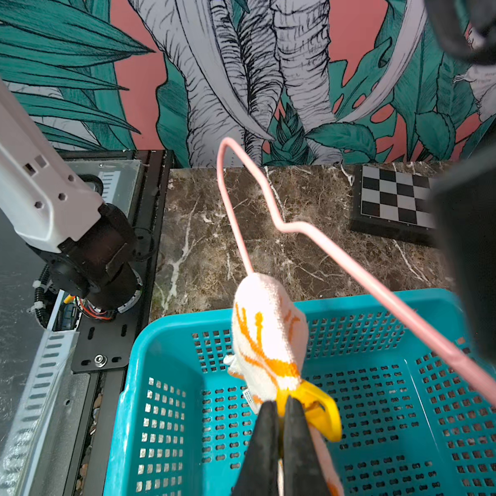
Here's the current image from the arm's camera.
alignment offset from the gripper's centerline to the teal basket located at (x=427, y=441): 170 mm to the right, 229 mm down
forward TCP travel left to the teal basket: 133 mm
